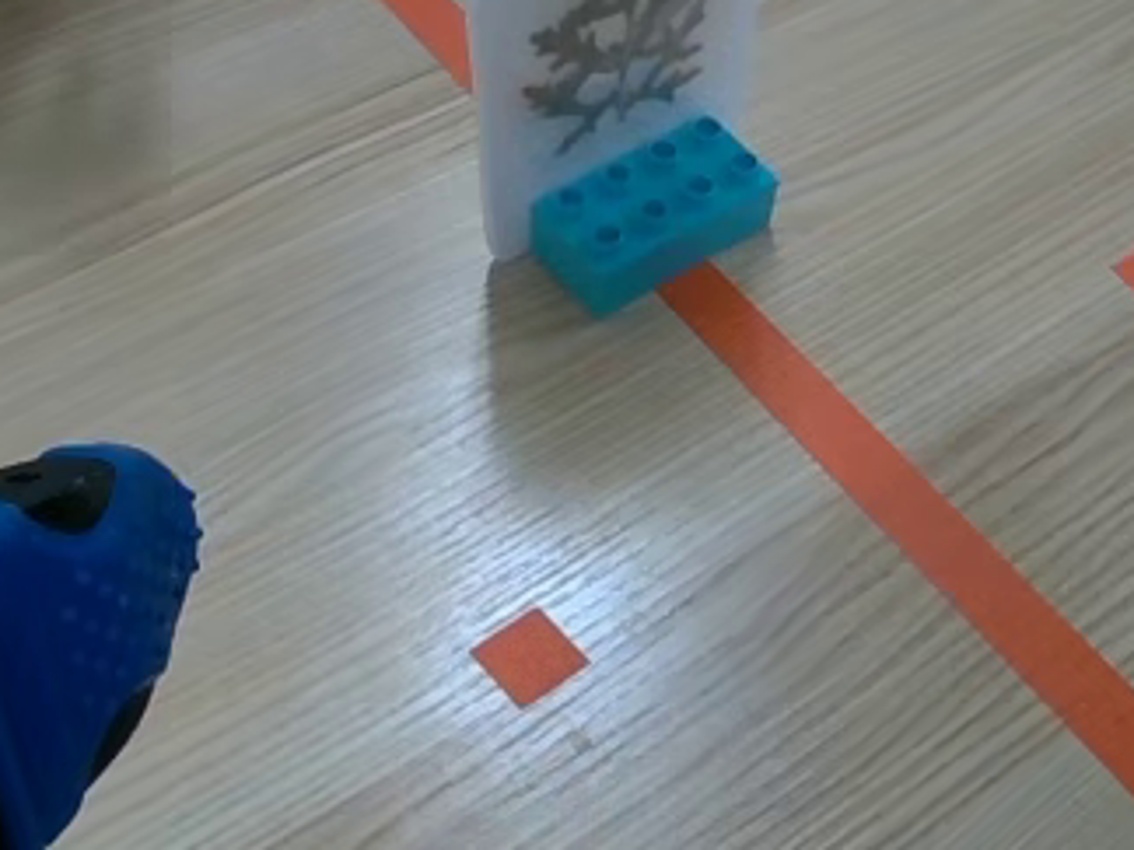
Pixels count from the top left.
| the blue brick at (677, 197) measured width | 37 millimeters. |
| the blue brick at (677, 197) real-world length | 66 millimeters. |
